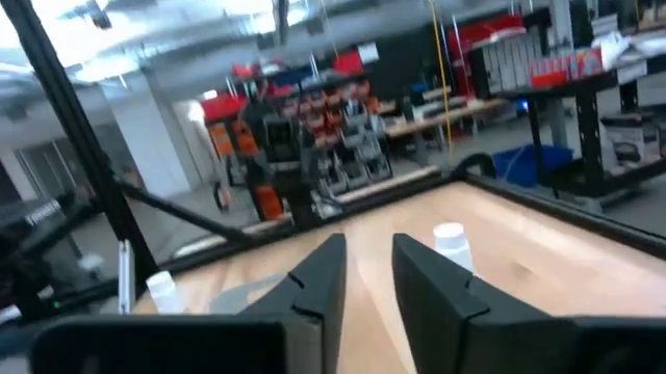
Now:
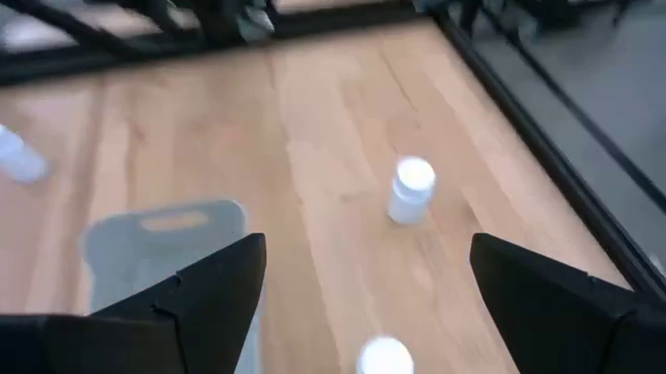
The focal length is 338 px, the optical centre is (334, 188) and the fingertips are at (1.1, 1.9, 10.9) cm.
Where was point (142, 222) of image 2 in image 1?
[248, 294]
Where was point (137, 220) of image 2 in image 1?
[248, 291]
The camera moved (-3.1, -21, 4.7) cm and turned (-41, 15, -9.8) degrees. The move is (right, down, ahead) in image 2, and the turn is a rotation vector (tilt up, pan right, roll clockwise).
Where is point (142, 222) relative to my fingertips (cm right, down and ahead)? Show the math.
Same point in image 1: (248, 294)
Lens distortion: small
Corrected for the turn = (248, 294) rotated by (41, -15, 9.8) degrees = (135, 8)
Shift in y = 8 - 222 = -214 px
Pixels from centre = 8 - 188 = -180 px
Depth = (focal length * move down - pixels from centre * move ahead) / shift = (338 * (-21) - (-180) * 4.7) / (-214) = (-7098 - (-846)) / (-214) = -6252 / (-214) = 29.2 cm
Right of the camera: about -16.8 cm
Down from the camera: about 3.0 cm
From the fingertips = (right, down, depth) - fingertips = (-16.8, 3.0, 29.2) - (1.1, 1.9, 10.9) = (-17.9, 1.1, 18.3) cm
Would closing now pinch that exact spot? no
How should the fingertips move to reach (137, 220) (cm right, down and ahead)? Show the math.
Same point in image 1: (248, 291)
Lens distortion: small
Corrected for the turn = (248, 291) rotated by (41, -15, 9.8) degrees = (135, 4)
Shift in y = 4 - 220 = -216 px
Pixels from centre = 4 - 188 = -184 px
Depth = (focal length * move down - pixels from centre * move ahead) / shift = (338 * (-21) - (-184) * 4.7) / (-216) = (-7098 - (-864.8)) / (-216) = -6233.2 / (-216) = 28.9 cm
Right of the camera: about -17.0 cm
Down from the camera: about 2.8 cm
From the fingertips = (right, down, depth) - fingertips = (-17.0, 2.8, 28.9) - (1.1, 1.9, 10.9) = (-18.1, 0.9, 18.0) cm
Would closing now pinch that exact spot? no
